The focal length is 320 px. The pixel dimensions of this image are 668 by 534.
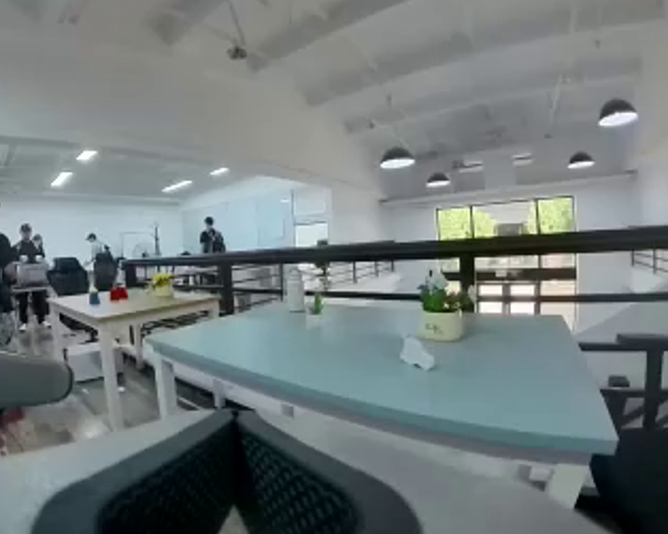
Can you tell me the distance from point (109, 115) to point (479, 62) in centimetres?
476.9

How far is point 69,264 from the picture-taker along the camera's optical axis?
2.760 meters

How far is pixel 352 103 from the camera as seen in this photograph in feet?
16.655

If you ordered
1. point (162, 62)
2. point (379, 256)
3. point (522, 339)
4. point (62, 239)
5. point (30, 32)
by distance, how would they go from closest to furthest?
point (522, 339) → point (379, 256) → point (30, 32) → point (162, 62) → point (62, 239)

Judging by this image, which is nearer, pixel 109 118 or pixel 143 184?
pixel 109 118

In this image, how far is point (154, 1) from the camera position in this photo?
2.224m

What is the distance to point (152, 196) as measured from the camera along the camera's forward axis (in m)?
5.222

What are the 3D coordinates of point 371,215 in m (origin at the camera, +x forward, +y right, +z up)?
(6.783, 0.784, 1.044)

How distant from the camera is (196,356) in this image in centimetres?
81.2

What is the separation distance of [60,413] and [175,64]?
377.7cm

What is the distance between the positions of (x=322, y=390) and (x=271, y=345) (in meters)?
0.325

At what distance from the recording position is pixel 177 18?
257.3cm

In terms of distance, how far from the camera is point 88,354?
220.4 cm

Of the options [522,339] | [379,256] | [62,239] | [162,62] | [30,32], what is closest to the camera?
[522,339]

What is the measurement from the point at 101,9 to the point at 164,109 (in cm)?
126.1

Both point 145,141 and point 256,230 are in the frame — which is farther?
point 256,230

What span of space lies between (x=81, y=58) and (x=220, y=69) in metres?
1.795

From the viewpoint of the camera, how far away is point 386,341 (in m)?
0.923

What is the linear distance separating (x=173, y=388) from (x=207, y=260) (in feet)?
4.054

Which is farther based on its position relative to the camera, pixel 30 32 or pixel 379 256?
pixel 30 32

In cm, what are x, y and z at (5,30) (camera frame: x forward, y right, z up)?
(147.7, -275.4, 218.3)

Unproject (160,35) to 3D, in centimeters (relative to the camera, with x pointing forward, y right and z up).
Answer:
(274.8, -177.6, 263.2)

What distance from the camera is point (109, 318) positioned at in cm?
128.7
